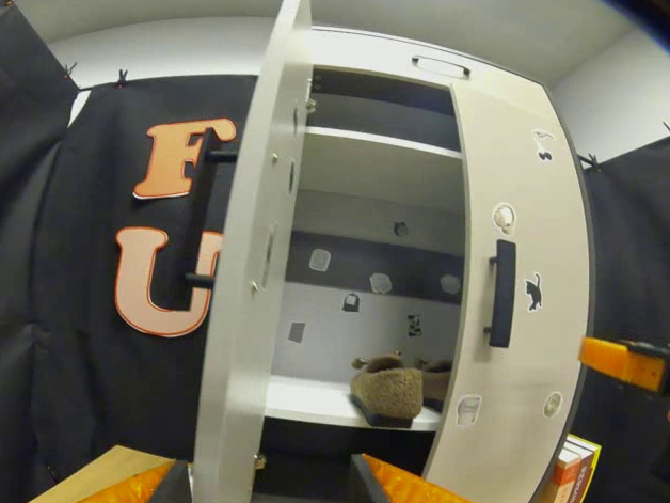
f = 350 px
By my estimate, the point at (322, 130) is 21.2 in from the camera.
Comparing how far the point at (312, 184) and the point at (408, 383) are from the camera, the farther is the point at (312, 184).
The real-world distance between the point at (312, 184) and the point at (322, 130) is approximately 8.4 in.
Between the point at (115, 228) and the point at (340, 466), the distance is 34.3 in.
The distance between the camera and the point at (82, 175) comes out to 29.8 in.
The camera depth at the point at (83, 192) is 29.8 in.
